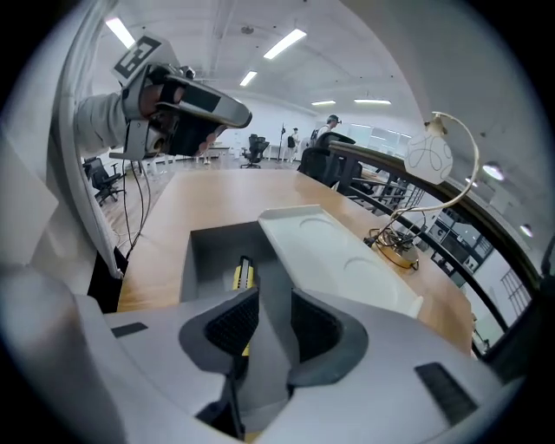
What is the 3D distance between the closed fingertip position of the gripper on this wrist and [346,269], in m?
0.11

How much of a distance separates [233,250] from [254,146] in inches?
157.95

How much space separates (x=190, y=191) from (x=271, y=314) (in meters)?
0.49

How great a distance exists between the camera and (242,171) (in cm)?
73.0

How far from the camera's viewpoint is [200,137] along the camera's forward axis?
0.447 feet

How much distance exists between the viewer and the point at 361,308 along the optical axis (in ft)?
0.21

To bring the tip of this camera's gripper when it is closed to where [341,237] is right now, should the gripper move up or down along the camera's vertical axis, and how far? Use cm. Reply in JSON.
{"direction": "up", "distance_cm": 3.1}

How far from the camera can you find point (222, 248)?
0.23 metres

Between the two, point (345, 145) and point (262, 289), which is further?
point (345, 145)

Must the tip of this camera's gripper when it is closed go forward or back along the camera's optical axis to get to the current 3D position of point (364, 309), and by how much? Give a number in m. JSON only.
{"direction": "back", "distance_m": 0.044}

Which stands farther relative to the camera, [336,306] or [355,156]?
[355,156]

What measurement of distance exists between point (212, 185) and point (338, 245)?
1.718 ft

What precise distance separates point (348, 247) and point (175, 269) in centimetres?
28.5

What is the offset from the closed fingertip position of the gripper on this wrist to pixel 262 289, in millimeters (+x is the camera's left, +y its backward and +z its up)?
(13, -78, -47)

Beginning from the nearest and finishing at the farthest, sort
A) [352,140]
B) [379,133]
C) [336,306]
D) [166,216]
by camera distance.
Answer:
[336,306]
[166,216]
[352,140]
[379,133]

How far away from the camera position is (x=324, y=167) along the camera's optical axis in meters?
0.91

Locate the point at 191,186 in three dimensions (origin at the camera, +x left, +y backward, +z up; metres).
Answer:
(0.346, -0.472, 0.151)

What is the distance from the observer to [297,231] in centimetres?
19.8

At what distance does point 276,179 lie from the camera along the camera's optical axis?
2.161ft

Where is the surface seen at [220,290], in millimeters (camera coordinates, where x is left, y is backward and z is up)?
(81, -172, -99)

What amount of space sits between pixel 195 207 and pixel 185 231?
0.11 meters

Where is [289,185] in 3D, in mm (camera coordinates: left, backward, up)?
(-67, -621, 188)

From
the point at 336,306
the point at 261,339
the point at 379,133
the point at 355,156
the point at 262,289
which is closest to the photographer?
the point at 336,306

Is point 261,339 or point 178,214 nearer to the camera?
point 261,339

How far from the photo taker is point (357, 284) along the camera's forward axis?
5.20 inches

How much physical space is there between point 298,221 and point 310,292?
14.0 cm

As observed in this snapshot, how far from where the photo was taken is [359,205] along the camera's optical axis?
54.8 cm
